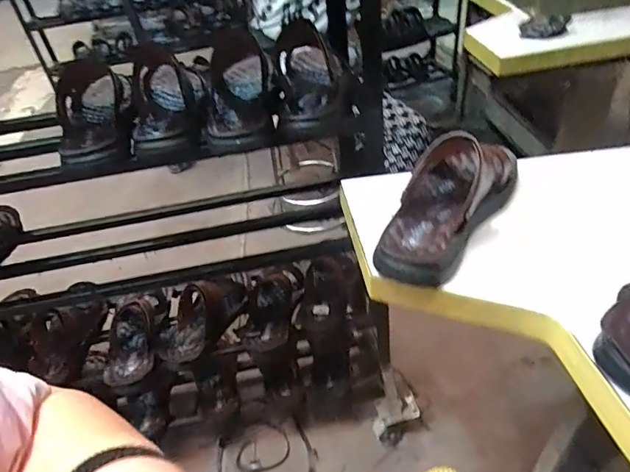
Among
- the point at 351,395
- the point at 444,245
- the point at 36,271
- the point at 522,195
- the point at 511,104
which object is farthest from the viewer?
the point at 511,104

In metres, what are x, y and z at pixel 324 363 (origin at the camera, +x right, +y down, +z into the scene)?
(0.025, 0.345, 1.216)

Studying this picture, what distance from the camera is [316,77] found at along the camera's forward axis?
0.751m

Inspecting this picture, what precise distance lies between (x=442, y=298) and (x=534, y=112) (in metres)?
1.379

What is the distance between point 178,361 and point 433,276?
0.603 metres

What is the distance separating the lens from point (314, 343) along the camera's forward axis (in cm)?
120.0

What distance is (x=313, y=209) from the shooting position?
2.825 feet

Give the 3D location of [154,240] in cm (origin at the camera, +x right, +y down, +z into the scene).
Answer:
(-30.2, 0.9, 84.6)

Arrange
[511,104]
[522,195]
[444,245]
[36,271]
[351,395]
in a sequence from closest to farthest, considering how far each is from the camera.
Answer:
[444,245]
[522,195]
[36,271]
[351,395]
[511,104]

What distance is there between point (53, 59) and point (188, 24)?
92.9 centimetres

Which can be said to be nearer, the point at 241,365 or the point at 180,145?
the point at 180,145

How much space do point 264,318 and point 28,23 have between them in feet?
6.387

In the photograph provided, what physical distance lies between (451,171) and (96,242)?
70.2 centimetres

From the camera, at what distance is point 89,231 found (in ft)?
2.966

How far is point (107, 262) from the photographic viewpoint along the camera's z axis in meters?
0.844

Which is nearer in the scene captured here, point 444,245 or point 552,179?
point 444,245

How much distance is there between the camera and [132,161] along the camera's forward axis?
615 millimetres

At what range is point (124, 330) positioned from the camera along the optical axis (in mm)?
941

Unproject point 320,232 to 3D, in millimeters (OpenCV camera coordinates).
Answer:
(11, -6, 871)

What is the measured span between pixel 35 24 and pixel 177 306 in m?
1.813

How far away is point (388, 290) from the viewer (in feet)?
1.607

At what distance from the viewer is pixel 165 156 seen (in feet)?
1.996

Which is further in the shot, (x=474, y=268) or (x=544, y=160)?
(x=544, y=160)
